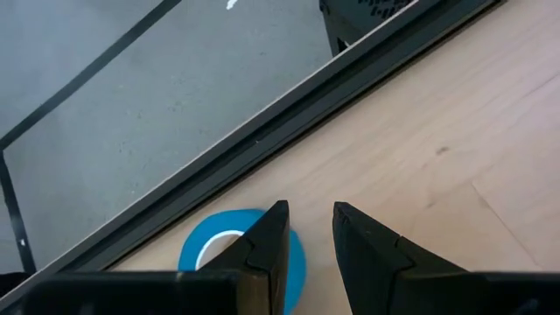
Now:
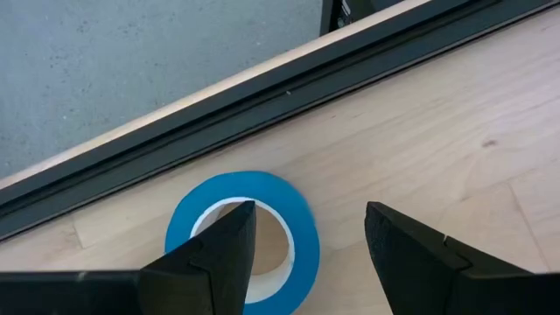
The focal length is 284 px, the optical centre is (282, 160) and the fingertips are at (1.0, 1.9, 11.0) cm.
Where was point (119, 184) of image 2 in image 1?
[143, 235]
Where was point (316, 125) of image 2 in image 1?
[291, 162]
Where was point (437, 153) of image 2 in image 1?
[396, 168]
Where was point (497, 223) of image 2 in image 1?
[469, 222]
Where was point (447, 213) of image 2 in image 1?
[417, 220]
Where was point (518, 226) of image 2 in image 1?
[491, 221]
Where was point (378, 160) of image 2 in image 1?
[346, 183]
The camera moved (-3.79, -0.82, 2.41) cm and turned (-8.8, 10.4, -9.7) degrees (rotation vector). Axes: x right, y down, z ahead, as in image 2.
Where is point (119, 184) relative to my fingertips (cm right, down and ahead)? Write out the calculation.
In image 1: (143, 235)
Lens distortion: small
Corrected for the turn = (143, 235) rotated by (8.8, -10.4, 9.7) degrees = (68, 165)
Parallax in x = 68 - 119 = -51 px
Pixels from centre = 68 - 282 = -214 px
Depth = (focal length × move right - pixels from centre × move ahead) / parallax = (284 × (-3.79) - (-214) × 2.41) / (-51) = (-1076.36 - (-515.74)) / (-51) = -560.62 / (-51) = 11.0 cm
Right of the camera = (x - centre x) × depth / focal length = (119 - 282) × 11.0 / 284 = -6.3 cm
Down from the camera = (y - centre y) × depth / focal length = (184 - 160) × 11.0 / 284 = 0.9 cm
From the fingertips = (right, down, depth) - fingertips = (-6.3, 0.9, 11.0) - (1.0, 1.9, 11.0) = (-7.3, -1.0, 0.0) cm
Would closing now pinch that exact spot? no
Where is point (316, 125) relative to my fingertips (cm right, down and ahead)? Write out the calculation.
In image 1: (291, 162)
Lens distortion: small
Corrected for the turn = (291, 162) rotated by (8.8, -10.4, 9.7) degrees = (242, 115)
Parallax in x = 242 - 316 = -74 px
Pixels from centre = 242 - 282 = -40 px
Depth = (focal length × move right - pixels from centre × move ahead) / parallax = (284 × (-3.79) - (-40) × 2.41) / (-74) = (-1076.36 - (-96.4)) / (-74) = -979.96 / (-74) = 13.2 cm
Right of the camera = (x - centre x) × depth / focal length = (316 - 282) × 13.2 / 284 = 1.6 cm
Down from the camera = (y - centre y) × depth / focal length = (125 - 160) × 13.2 / 284 = -1.6 cm
From the fingertips = (right, down, depth) - fingertips = (1.6, -1.6, 13.2) - (1.0, 1.9, 11.0) = (0.6, -3.5, 2.2) cm
Would closing now pinch that exact spot? no
